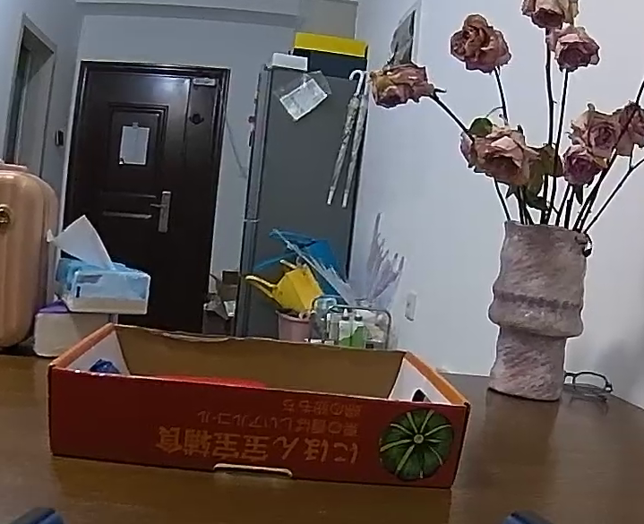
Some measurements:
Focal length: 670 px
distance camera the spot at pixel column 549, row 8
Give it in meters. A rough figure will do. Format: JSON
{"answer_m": 0.73}
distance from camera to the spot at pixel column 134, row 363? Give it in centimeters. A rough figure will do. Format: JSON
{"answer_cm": 68}
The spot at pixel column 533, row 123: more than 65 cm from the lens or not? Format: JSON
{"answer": true}
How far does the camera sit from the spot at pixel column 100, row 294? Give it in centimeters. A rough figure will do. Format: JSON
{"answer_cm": 78}
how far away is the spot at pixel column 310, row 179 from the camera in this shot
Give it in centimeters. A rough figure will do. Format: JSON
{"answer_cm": 340}
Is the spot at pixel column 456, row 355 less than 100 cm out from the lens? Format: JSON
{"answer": false}
